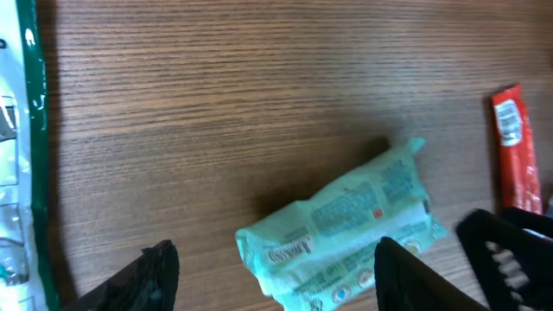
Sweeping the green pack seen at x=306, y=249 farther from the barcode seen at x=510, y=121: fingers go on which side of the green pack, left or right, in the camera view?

Right

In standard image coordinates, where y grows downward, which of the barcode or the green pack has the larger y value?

The green pack

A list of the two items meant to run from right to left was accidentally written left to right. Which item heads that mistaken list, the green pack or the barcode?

The green pack

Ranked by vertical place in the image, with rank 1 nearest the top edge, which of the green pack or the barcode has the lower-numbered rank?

The barcode

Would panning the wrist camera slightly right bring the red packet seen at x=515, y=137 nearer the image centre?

Yes

